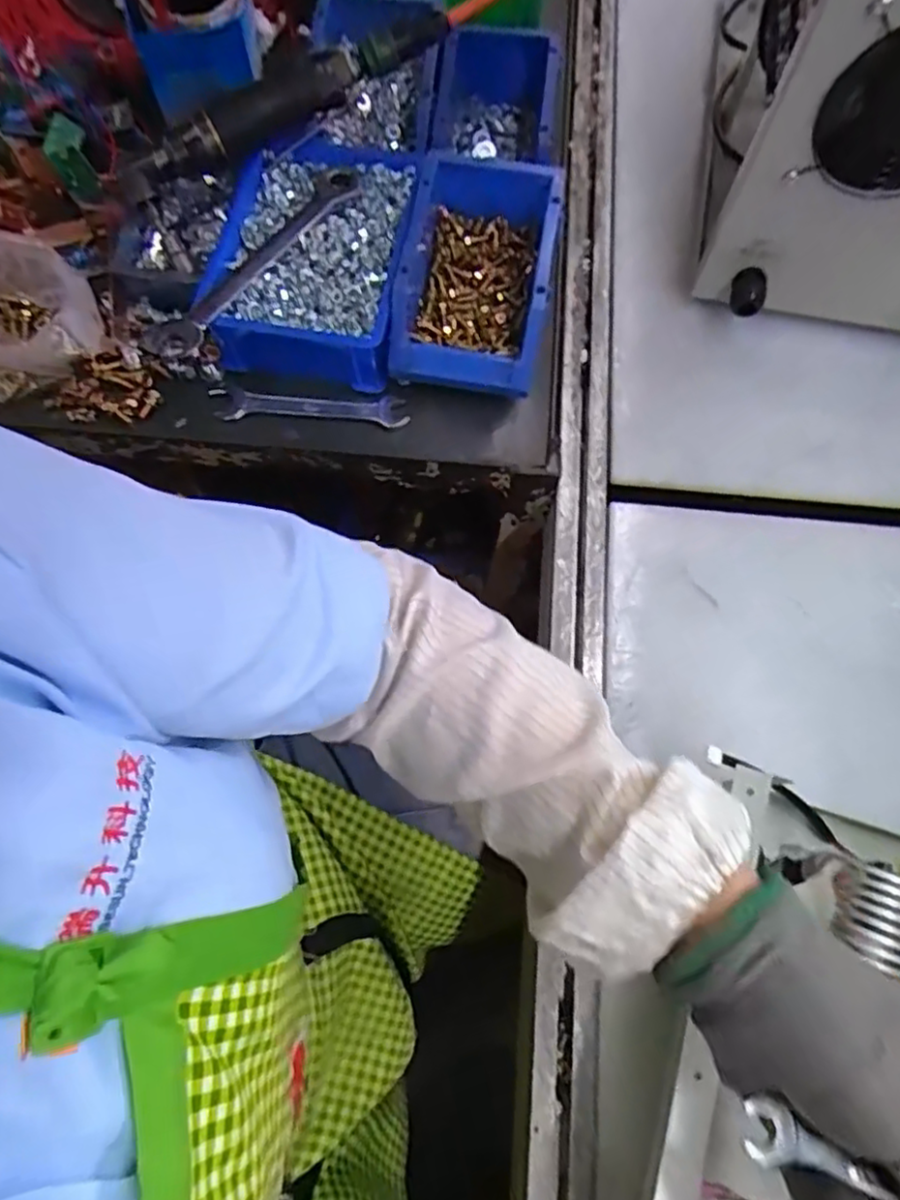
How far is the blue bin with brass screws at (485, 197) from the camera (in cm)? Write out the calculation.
Edges: (490, 163), (457, 389)
Real span ≈ 19.0 cm
Span in pixels = √((490 − 457)² + (389 − 163)²) = 228 px
Focal length ≈ 670 px
Distance = focal length × real span ÷ span in pixels = 670 × 19.0 ÷ 228 = 55.8 cm
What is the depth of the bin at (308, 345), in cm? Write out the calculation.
Edges: (321, 139), (281, 376)
Real span ≈ 20.1 cm
Span in pixels = √((321 − 281)² + (376 − 139)²) = 240 px
Distance = focal length × real span ÷ span in pixels = 670 × 20.1 ÷ 240 = 56.1 cm
